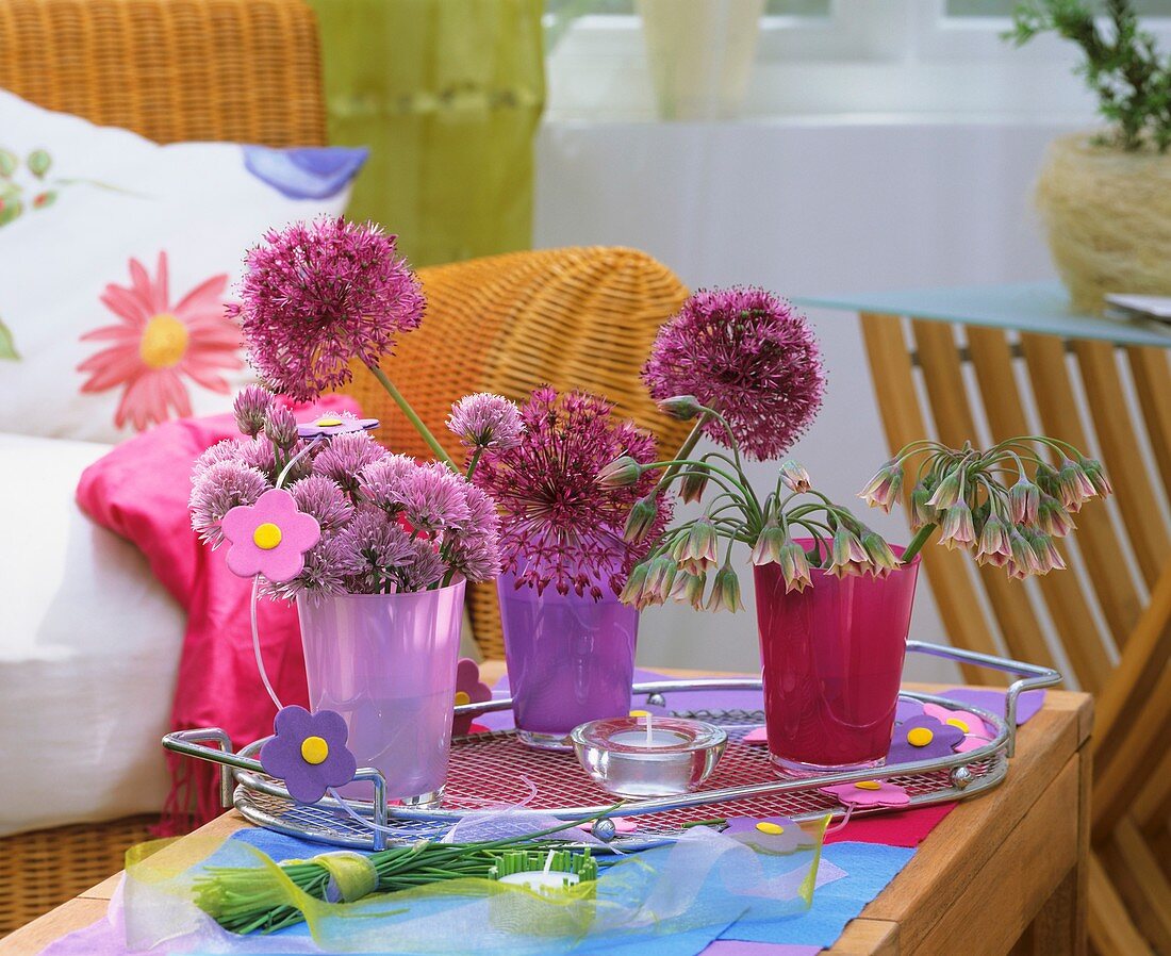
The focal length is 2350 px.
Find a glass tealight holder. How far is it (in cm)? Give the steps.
Pixel: (647, 754)
Opposite edges: (574, 751), (723, 754)
Apparent size = √((723 − 574)² + (754 − 751)²) = 149 px
Actual size ≈ 7.5 cm
Depth = focal length × actual size / apparent size = 2350 × 7.5 / 149 = 118.3 cm
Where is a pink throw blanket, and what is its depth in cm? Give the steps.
Pixel: (203, 593)
Opposite edges: (165, 424), (218, 811)
Apparent size = √((218 − 165)² + (811 − 424)²) = 391 px
Actual size ≈ 26.0 cm
Depth = focal length × actual size / apparent size = 2350 × 26.0 / 391 = 156.3 cm
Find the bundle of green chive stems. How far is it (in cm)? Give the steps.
Pixel: (391, 867)
Opposite edges: (198, 906), (612, 807)
Apparent size = √((612 − 198)² + (906 − 807)²) = 426 px
Actual size ≈ 19.1 cm
Depth = focal length × actual size / apparent size = 2350 × 19.1 / 426 = 105.4 cm
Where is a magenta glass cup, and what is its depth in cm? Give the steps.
Pixel: (831, 665)
Opposite edges: (818, 773), (843, 579)
Apparent size = √((843 − 818)² + (773 − 579)²) = 196 px
Actual size ≈ 10.0 cm
Depth = focal length × actual size / apparent size = 2350 × 10.0 / 196 = 119.9 cm
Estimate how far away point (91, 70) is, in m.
2.30
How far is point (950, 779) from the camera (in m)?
1.22
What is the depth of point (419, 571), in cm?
113.6
